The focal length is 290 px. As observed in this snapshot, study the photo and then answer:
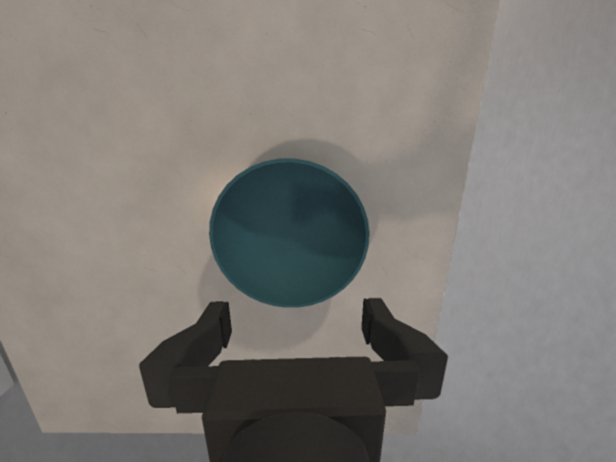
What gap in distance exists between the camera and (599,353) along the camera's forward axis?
4.006 feet

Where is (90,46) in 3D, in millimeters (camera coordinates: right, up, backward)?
(-176, 149, -232)

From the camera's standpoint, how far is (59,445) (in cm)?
143.1

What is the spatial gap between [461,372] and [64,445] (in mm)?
1943

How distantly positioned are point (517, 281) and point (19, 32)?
4.586ft

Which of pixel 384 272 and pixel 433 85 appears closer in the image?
pixel 433 85

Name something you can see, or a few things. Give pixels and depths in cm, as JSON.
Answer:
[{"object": "bowl", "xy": [289, 233], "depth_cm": 28.3}]

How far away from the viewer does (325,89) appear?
242 mm

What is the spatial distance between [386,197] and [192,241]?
0.196 m

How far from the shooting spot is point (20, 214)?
0.282 meters

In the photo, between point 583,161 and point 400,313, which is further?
point 583,161

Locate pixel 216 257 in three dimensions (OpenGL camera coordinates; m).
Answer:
(-0.080, -0.023, -0.250)

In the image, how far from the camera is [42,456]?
4.796ft

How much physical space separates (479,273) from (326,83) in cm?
110.1

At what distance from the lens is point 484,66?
236 mm

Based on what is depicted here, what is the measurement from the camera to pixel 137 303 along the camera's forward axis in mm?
317

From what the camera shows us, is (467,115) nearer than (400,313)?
Yes

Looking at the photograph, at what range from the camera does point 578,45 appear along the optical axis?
2.736 ft
